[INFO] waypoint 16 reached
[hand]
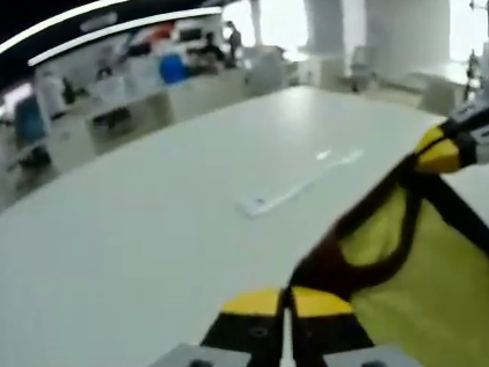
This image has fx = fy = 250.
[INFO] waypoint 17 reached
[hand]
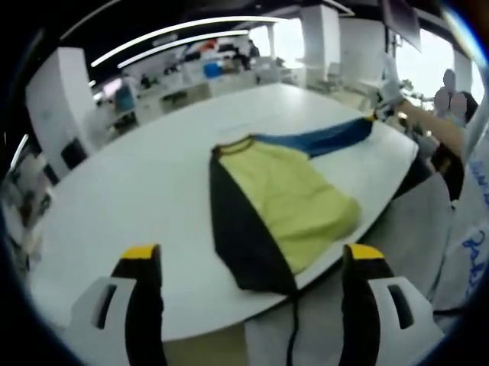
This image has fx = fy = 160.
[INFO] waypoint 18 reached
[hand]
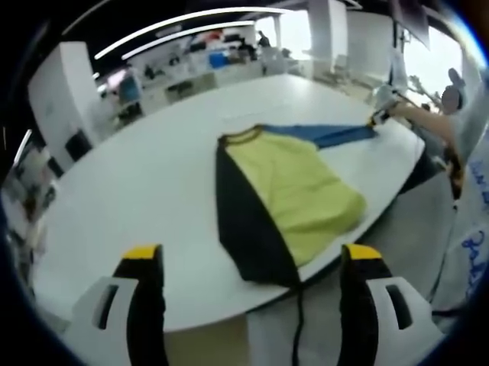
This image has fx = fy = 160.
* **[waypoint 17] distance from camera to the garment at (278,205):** 13.5 inches.
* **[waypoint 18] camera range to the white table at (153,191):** 15.8 inches.
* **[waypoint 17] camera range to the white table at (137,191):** 16.8 inches.
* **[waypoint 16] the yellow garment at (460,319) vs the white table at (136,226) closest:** The yellow garment.
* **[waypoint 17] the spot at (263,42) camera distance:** 163.2 inches.
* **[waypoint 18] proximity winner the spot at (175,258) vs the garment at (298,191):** The spot at (175,258).
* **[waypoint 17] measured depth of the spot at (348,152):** 17.9 inches.
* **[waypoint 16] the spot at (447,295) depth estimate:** 6.7 inches.
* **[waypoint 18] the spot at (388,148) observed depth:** 16.3 inches.
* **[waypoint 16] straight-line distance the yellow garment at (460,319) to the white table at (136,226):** 18.4 inches.
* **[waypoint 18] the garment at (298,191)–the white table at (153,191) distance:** 15.1 inches.
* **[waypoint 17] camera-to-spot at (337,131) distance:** 19.4 inches.
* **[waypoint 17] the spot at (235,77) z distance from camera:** 83.9 inches.
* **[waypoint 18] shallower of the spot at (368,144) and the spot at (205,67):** The spot at (368,144).
